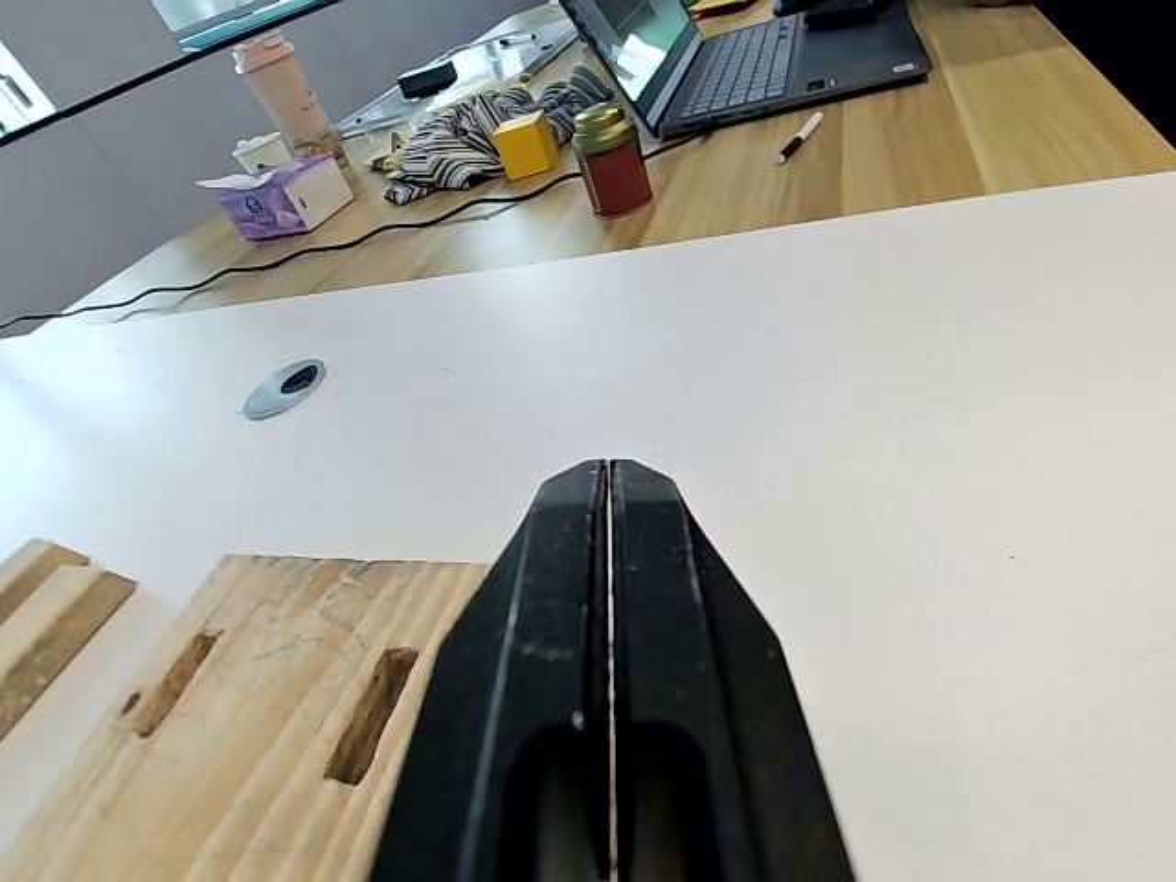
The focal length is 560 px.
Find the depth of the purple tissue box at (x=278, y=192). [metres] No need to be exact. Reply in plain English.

Seen from the camera, the purple tissue box at (x=278, y=192) lies at a depth of 0.68 m.

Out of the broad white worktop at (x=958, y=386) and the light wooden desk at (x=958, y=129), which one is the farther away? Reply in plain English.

Between the broad white worktop at (x=958, y=386) and the light wooden desk at (x=958, y=129), the greater distance from the camera belongs to the light wooden desk.

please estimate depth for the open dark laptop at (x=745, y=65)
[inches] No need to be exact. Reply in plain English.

The open dark laptop at (x=745, y=65) lies at roughly 24 in from the camera.

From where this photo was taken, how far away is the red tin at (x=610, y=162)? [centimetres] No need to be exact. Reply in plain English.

The range from the camera to the red tin at (x=610, y=162) is 44 cm.

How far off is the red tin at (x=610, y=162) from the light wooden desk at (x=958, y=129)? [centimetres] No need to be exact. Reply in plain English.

As the crow flies, the light wooden desk at (x=958, y=129) to the red tin at (x=610, y=162) is 25 cm.

